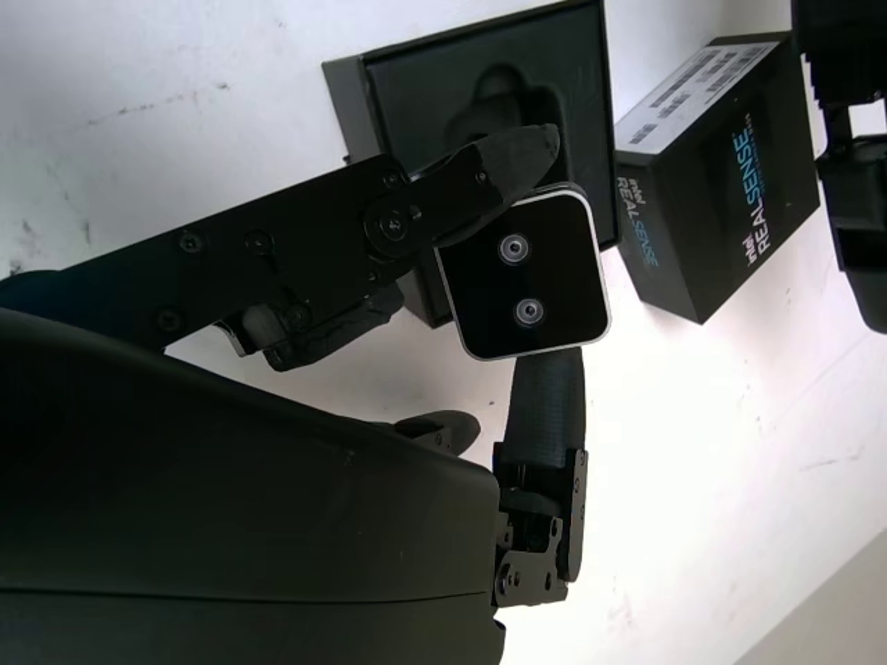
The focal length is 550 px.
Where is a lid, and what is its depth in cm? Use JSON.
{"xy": [710, 173], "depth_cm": 22.5}
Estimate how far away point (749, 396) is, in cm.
37.3
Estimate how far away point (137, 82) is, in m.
0.156
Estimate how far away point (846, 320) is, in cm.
39.8
